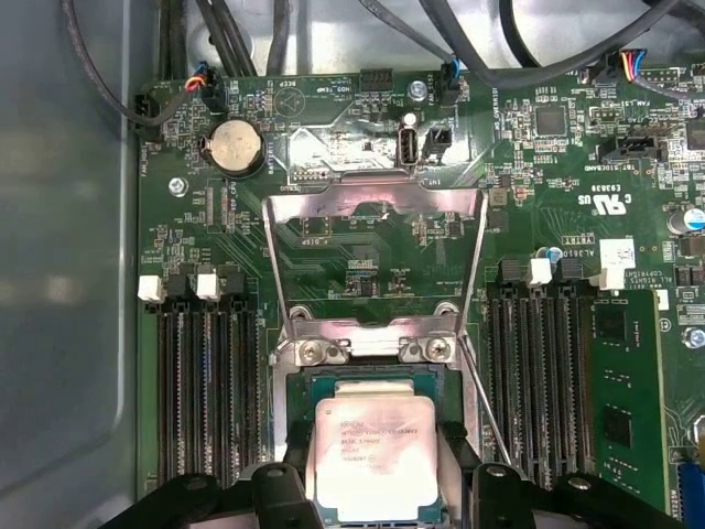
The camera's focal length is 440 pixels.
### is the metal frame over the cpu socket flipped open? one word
Yes

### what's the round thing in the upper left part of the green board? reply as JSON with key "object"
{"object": "coin cell battery"}

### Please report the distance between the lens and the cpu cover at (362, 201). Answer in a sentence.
It's roughly 16.3 cm from the lens.

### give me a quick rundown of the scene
A green server motherboard sits in a grey metal chassis, with a CPU in its socket at the lower centre and the metal retention frame flipped open above it. Banks of black memory slots flank the socket, and one green memory module is on the right. Cables run across the top, and black gripper fingers reach in from the bottom edge.

